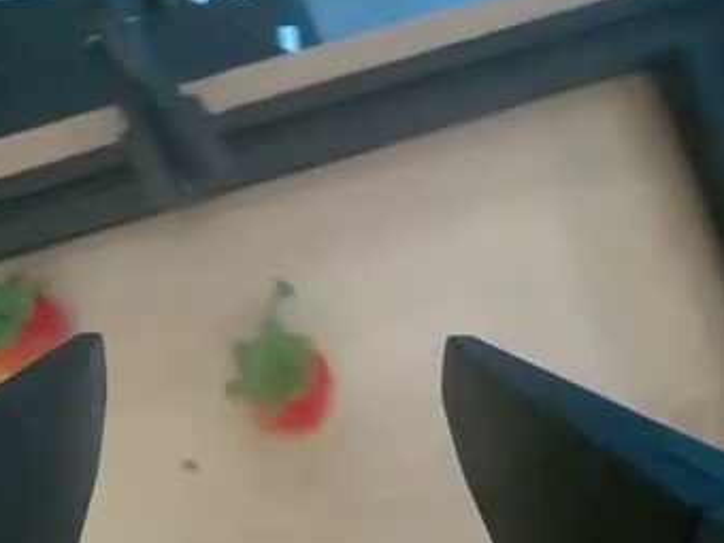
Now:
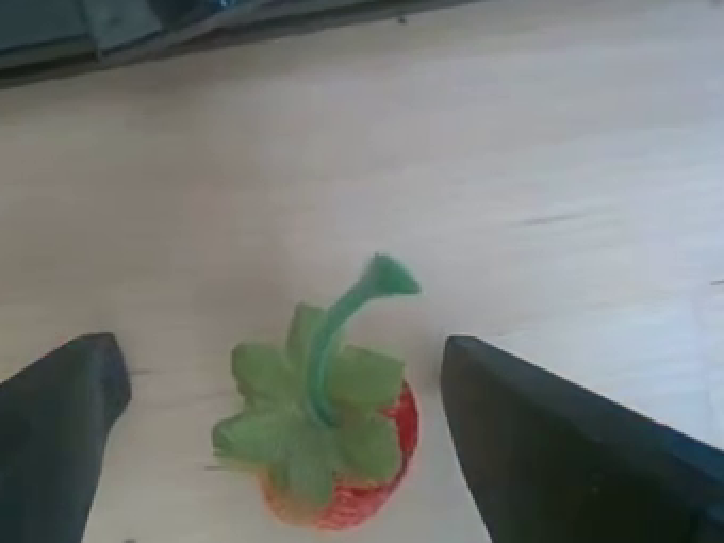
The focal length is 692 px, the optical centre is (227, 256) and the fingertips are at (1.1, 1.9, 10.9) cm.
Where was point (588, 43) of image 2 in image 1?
[404, 177]
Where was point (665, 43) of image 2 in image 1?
[445, 172]
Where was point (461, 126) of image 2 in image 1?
[343, 223]
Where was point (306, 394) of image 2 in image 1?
[269, 363]
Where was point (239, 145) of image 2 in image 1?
[232, 244]
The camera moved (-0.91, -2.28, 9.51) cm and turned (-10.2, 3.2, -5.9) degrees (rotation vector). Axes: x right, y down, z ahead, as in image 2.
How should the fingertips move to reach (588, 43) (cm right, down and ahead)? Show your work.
Match in image 1: (404, 177)
Lens distortion: small
Corrected for the turn = (404, 177) rotated by (10.2, -3.2, 5.9) degrees = (382, 68)
Disparity in x = 382 - 588 = -206 px
Pixels from centre = 382 - 227 = 155 px
Depth = (focal length * move right - pixels from centre * move ahead) / disparity = (692 * (-0.91) - 155 * 9.51) / (-206) = (-629.72 - 1474.05) / (-206) = -2103.77 / (-206) = 10.2 cm
Right of the camera = (x - centre x) * depth / focal length = (588 - 227) * 10.2 / 692 = 5.3 cm
Down from the camera = (y - centre y) * depth / focal length = (43 - 256) * 10.2 / 692 = -3.1 cm
Offset = (right, down, depth) - fingertips = (5.3, -3.1, 10.2) - (1.1, 1.9, 10.9) = (4.2, -5.0, -0.7) cm
Would the fingertips close on that exact spot? no
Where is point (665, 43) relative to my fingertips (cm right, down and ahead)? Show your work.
Match in image 1: (445, 172)
Lens distortion: small
Corrected for the turn = (445, 172) rotated by (10.2, -3.2, 5.9) degrees = (424, 67)
Disparity in x = 424 - 665 = -241 px
Pixels from centre = 424 - 227 = 197 px
Depth = (focal length * move right - pixels from centre * move ahead) / disparity = (692 * (-0.91) - 197 * 9.51) / (-241) = (-629.72 - 1873.47) / (-241) = -2503.19 / (-241) = 10.4 cm
Right of the camera = (x - centre x) * depth / focal length = (665 - 227) * 10.4 / 692 = 6.6 cm
Down from the camera = (y - centre y) * depth / focal length = (43 - 256) * 10.4 / 692 = -3.2 cm
Offset = (right, down, depth) - fingertips = (6.6, -3.2, 10.4) - (1.1, 1.9, 10.9) = (5.5, -5.1, -0.5) cm
Would the fingertips close on that exact spot? no
